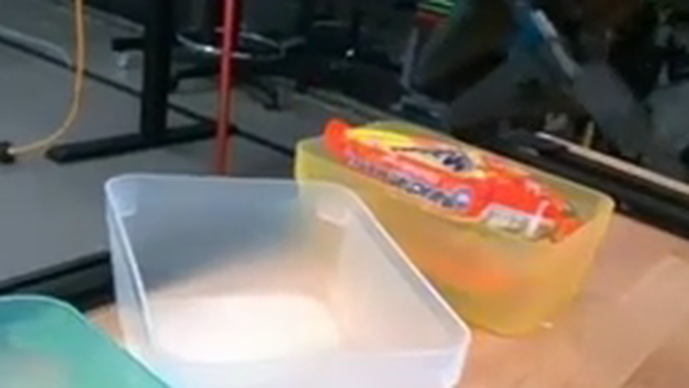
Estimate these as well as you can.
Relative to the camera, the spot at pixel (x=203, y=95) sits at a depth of 12.1 feet.
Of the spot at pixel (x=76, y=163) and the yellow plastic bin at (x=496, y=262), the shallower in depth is the yellow plastic bin at (x=496, y=262).
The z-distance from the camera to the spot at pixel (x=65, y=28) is 13.3 feet.
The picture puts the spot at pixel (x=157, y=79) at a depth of 10.4 feet.
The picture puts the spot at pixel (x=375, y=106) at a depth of 12.1 feet.
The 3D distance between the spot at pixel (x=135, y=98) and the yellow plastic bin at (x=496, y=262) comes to 10.4 feet.
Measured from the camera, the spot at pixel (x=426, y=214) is 1.7 feet away.
